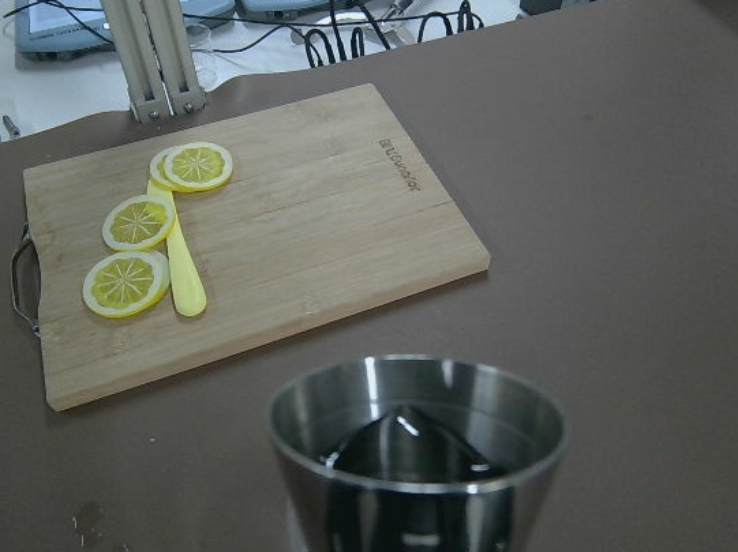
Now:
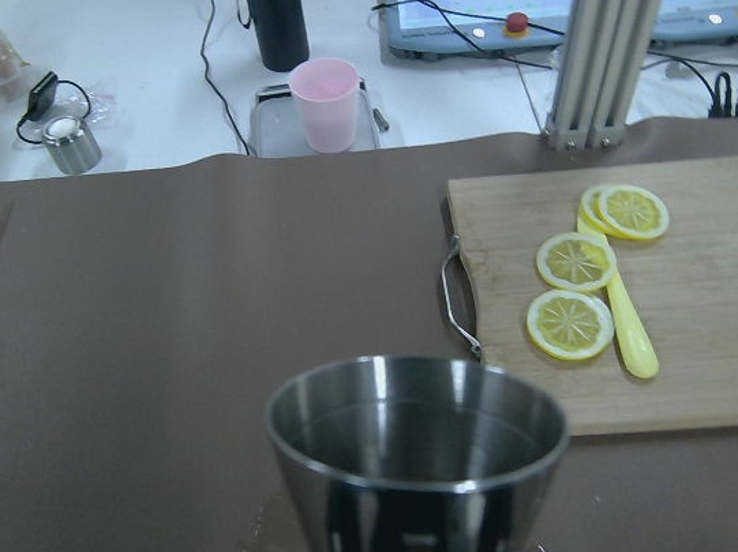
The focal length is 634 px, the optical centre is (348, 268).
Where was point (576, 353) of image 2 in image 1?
[127, 309]
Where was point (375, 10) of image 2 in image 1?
[8, 17]
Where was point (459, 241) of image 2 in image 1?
[29, 228]
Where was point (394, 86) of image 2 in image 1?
[28, 90]
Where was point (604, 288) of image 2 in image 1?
[164, 241]
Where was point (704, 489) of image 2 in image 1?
[254, 404]
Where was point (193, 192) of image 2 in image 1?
out of view
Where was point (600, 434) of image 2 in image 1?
[162, 379]
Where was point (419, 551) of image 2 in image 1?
moved
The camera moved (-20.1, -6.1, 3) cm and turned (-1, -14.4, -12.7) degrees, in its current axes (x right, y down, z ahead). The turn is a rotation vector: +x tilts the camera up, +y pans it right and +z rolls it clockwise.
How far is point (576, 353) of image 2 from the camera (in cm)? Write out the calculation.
In image 1: (127, 309)
Lens distortion: small
With the camera's turn undone = (127, 309) rotated by (1, 14.4, 12.7) degrees = (291, 266)
Shift in x = 291 - 576 = -285 px
Pixels from centre = 291 - 348 = -57 px
Depth = (focal length * move right - pixels from centre * move ahead) / shift = (634 * (-20.1) - (-57) * 3) / (-285) = (-12743.4 - (-171)) / (-285) = -12572.4 / (-285) = 44.1 cm
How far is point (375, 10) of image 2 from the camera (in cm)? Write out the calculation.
In image 1: (8, 17)
Lens distortion: small
With the camera's turn undone = (8, 17) rotated by (1, 14.4, 12.7) degrees = (247, -21)
Shift in x = 247 - 375 = -128 px
Pixels from centre = 247 - 348 = -101 px
Depth = (focal length * move right - pixels from centre * move ahead) / shift = (634 * (-20.1) - (-101) * 3) / (-128) = (-12743.4 - (-303)) / (-128) = -12440.4 / (-128) = 97.2 cm
